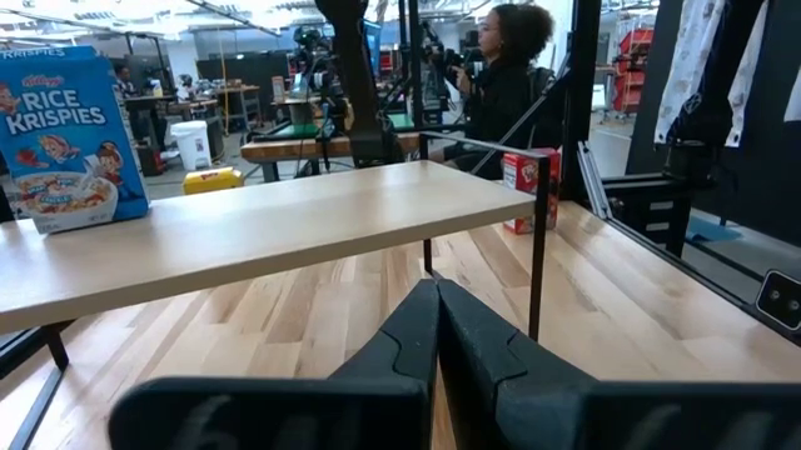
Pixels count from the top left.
If only the right half of the picture were kept, would the blue box near (56, 138) be cropped out?
Options: no | yes
-> yes
Turning the camera which way, left or right, would fail to move the blue box near (56, 138) toward the centre of the frame?
Options: left | right
-> right
